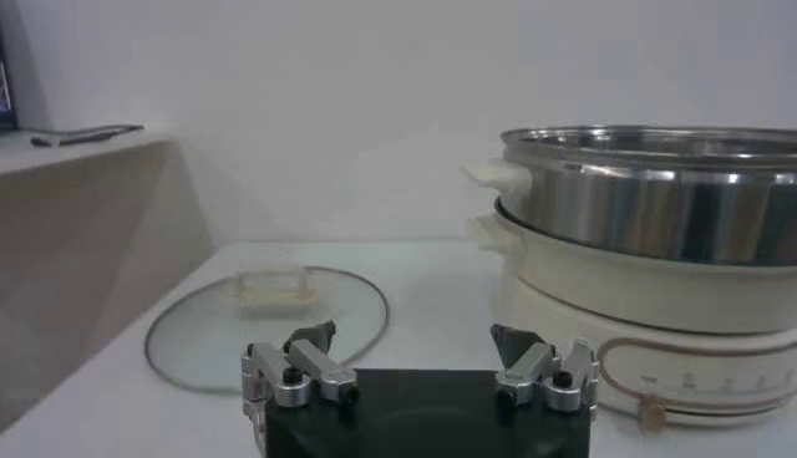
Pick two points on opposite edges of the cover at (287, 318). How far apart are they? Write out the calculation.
True size: about 27.5 cm
Edge pixels: (148, 360), (377, 292)
Size in the image = sqrt((377 - 148)^2 + (360 - 292)^2) = 239 px
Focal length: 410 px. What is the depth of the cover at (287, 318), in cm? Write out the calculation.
Depth = focal length * true size / size in the image = 410 * 27.5 / 239 = 47.2 cm
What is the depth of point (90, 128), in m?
0.690
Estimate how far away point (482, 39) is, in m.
0.666
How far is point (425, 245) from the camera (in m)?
0.729
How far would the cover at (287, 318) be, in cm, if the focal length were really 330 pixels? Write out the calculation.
Depth = focal length * true size / size in the image = 330 * 27.5 / 239 = 38.0 cm
